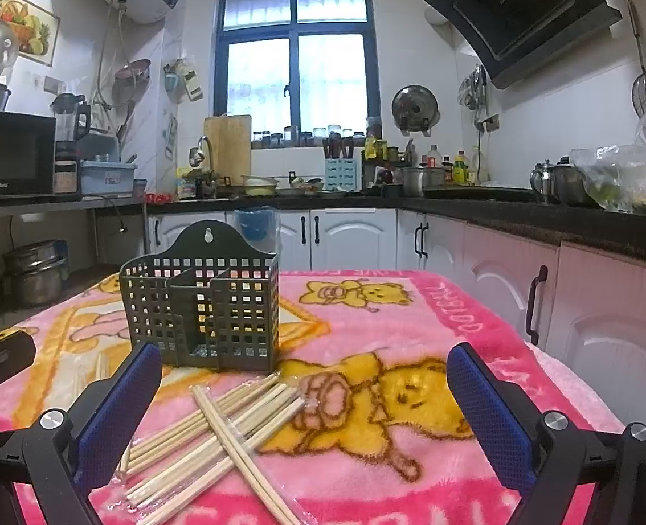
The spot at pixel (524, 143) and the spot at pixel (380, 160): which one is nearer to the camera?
The spot at pixel (524, 143)
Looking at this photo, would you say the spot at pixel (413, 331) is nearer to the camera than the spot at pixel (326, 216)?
Yes
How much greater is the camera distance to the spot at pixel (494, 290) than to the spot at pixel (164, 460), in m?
Approx. 0.44 m
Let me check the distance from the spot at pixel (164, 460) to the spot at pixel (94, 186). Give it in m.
Approx. 1.42 m
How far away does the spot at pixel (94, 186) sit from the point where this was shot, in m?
Approx. 1.24 m
